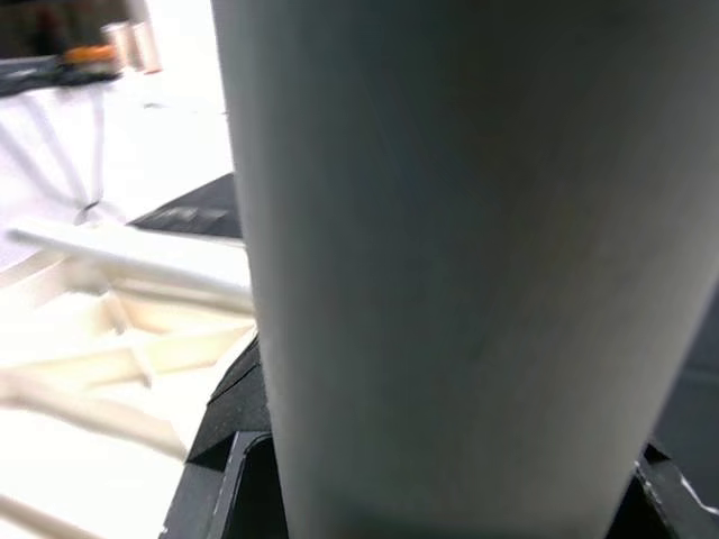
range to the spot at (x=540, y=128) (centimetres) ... 3.6
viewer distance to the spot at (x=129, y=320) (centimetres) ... 39.4
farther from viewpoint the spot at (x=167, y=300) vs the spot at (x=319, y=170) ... spot at (x=167, y=300)
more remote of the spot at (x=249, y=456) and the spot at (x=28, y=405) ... spot at (x=28, y=405)
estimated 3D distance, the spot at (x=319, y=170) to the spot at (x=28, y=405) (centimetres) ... 35.3
